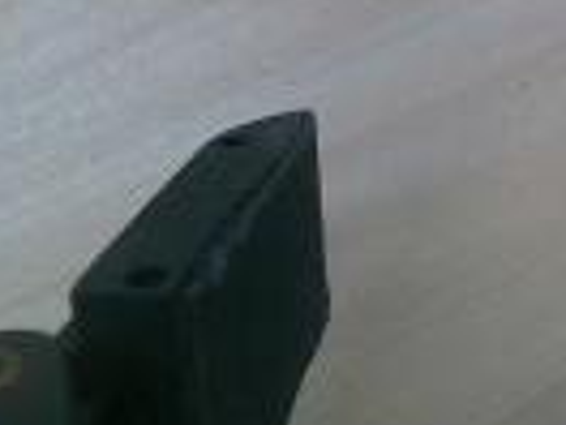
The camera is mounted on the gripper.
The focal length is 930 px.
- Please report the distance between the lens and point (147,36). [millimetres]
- 141mm
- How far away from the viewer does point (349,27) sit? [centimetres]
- 14.4cm
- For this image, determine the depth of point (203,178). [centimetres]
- 8.9cm
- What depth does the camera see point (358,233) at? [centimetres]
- 14.1cm
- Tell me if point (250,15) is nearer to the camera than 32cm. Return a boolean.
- True
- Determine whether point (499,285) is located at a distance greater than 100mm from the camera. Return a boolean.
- True
